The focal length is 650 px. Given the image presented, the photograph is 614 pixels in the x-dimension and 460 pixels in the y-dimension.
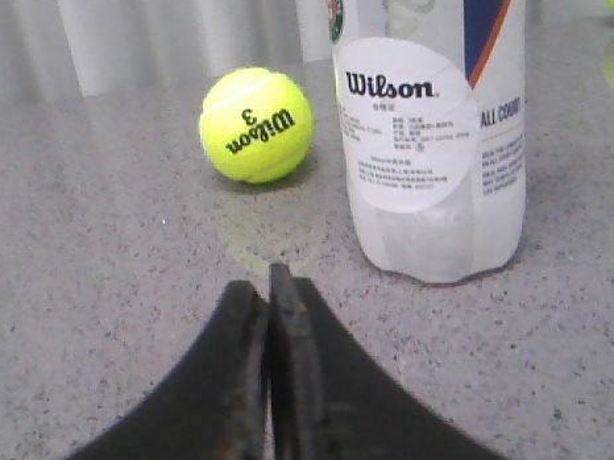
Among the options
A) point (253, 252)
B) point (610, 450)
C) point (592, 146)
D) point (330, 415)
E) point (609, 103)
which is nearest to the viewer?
point (330, 415)

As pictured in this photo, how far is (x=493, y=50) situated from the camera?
0.758 feet

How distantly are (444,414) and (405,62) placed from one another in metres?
0.119

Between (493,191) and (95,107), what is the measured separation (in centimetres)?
45.1

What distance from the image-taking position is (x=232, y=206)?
36.7 cm

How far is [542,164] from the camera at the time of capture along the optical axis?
0.364 m

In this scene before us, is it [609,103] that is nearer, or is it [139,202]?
[139,202]

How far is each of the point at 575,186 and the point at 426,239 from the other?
0.378 ft

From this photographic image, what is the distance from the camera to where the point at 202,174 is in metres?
0.416

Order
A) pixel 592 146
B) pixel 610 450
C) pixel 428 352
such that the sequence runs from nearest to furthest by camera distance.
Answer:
1. pixel 610 450
2. pixel 428 352
3. pixel 592 146

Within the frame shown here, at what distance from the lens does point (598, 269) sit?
0.272 metres

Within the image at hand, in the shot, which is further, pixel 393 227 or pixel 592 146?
pixel 592 146

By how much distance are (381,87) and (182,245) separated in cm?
14.5

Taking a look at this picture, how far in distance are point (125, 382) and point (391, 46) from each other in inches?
6.22

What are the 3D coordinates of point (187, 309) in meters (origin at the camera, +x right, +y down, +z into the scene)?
(-0.052, 0.034, 0.283)

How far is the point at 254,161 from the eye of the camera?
0.360m

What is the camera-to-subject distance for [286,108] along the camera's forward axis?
0.358 metres

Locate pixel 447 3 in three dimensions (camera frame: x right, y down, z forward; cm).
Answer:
(4.8, -7.7, 21.9)

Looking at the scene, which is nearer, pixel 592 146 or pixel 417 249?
pixel 417 249

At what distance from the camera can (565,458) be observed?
0.197 meters

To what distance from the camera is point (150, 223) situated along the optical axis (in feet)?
1.189

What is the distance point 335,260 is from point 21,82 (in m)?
0.500

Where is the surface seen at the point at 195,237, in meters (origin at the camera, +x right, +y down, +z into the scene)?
(-0.059, 0.004, 0.340)
